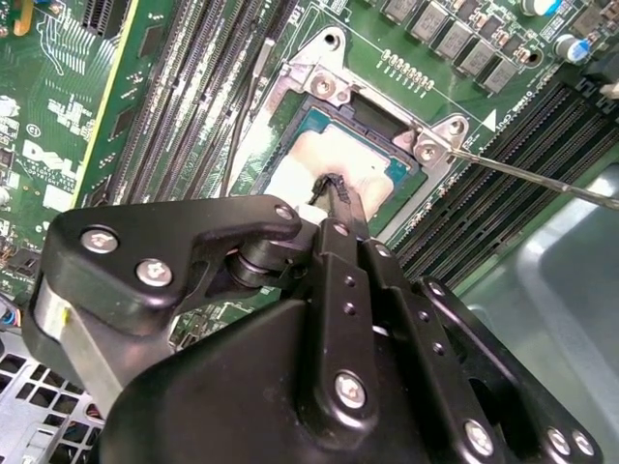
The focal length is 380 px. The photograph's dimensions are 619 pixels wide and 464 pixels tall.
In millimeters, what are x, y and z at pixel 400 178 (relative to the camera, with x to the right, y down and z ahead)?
(37, -20, 153)

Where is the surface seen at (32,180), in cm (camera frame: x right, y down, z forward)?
(-11.9, -2.1, 16.3)

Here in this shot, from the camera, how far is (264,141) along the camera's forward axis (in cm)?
14.9

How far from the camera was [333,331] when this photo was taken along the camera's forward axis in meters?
0.075

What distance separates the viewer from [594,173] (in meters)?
0.153

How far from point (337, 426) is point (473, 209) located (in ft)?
0.426

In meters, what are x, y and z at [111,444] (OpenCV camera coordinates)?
(-0.026, 0.029, 0.051)

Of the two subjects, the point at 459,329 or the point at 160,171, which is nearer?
the point at 459,329

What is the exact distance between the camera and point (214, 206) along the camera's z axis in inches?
3.99

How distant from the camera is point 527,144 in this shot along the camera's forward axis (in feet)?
0.482

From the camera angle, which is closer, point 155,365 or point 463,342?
point 155,365

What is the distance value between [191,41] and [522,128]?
0.409 feet

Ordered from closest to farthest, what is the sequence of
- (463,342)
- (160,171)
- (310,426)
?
(310,426)
(463,342)
(160,171)

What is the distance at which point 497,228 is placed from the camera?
168 millimetres

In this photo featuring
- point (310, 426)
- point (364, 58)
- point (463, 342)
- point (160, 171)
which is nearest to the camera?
point (310, 426)

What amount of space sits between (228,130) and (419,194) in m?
0.081

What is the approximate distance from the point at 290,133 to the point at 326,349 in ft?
0.312

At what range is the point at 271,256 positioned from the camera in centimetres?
11.2

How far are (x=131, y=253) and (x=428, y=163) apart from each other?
11.4 cm

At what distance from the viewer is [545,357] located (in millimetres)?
143

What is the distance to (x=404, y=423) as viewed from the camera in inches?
2.83

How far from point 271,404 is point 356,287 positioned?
0.128 feet

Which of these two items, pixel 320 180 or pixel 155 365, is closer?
pixel 155 365
